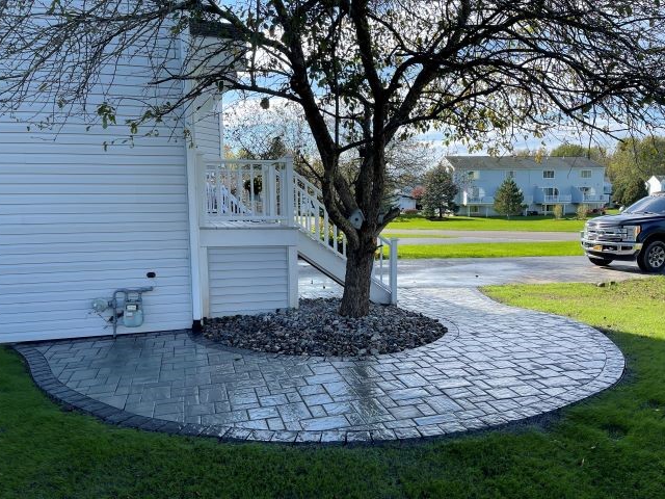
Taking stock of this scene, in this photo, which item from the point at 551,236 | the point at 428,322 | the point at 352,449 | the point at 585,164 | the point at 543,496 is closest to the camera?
the point at 543,496

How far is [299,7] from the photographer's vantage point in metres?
4.12

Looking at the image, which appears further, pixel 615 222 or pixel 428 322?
pixel 615 222

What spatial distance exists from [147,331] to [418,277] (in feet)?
22.1

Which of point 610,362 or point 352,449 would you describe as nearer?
point 352,449

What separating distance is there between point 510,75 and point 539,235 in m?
21.9

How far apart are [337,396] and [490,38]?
157 inches

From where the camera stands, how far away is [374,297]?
7.61 m

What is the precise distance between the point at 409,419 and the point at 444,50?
3843mm

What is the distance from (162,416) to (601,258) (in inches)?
488

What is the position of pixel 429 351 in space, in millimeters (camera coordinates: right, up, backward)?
(1099, -1157, -5308)

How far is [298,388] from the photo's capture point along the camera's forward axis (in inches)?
166

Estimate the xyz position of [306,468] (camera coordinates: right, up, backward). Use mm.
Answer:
(-163, -1352, -2912)

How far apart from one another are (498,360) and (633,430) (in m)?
1.71

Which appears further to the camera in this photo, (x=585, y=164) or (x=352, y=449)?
(x=585, y=164)

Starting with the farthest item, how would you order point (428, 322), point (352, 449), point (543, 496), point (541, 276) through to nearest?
point (541, 276) > point (428, 322) > point (352, 449) > point (543, 496)

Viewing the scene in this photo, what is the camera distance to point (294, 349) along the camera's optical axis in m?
5.36

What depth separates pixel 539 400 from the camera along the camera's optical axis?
152 inches

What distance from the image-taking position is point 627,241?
1171 cm

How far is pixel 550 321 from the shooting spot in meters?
6.66

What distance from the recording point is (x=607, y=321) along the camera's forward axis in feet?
21.7

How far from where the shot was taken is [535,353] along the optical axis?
17.0 ft

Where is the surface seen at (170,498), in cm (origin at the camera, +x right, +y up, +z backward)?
(-90, -139, -264)
